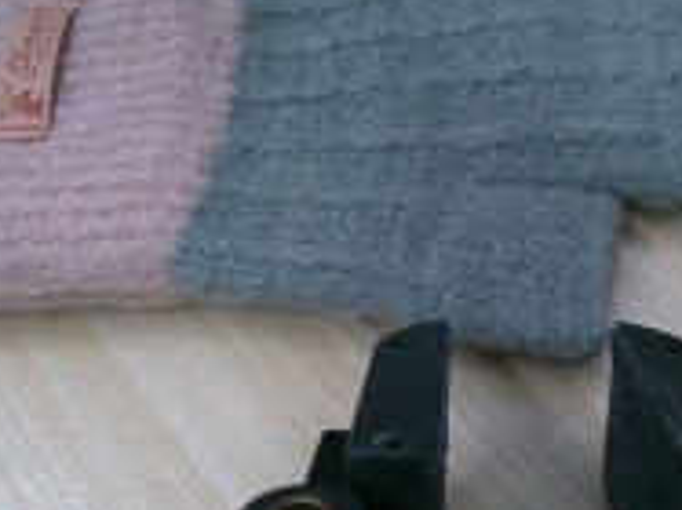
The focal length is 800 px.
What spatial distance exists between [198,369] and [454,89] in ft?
0.206

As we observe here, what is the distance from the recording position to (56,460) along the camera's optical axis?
128mm

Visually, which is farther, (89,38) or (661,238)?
(89,38)

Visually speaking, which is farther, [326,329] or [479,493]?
[326,329]

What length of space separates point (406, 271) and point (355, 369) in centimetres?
1.9

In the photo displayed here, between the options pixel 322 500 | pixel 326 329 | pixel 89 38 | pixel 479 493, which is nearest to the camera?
pixel 322 500

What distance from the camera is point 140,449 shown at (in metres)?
0.126

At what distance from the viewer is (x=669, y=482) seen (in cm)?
6.9

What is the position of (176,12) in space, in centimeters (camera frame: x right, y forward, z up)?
(-2.8, 15.0, 4.3)

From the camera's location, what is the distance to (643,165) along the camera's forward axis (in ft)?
0.402

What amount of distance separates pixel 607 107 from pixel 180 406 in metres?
0.084

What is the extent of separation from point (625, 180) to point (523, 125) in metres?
0.019

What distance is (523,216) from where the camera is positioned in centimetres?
12.1

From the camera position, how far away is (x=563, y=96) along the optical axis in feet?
0.430

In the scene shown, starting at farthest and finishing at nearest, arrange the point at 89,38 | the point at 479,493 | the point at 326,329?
the point at 89,38
the point at 326,329
the point at 479,493

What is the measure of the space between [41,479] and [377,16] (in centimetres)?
9.6

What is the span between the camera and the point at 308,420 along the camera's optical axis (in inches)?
4.81

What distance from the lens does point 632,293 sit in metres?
0.121

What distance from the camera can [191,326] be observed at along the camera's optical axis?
13.6cm

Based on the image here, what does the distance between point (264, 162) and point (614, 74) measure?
2.39 inches

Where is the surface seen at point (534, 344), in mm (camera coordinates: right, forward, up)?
(28, 113, -13)

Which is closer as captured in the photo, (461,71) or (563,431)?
(563,431)

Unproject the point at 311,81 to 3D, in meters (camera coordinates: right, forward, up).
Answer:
(-0.004, 0.143, 0.030)
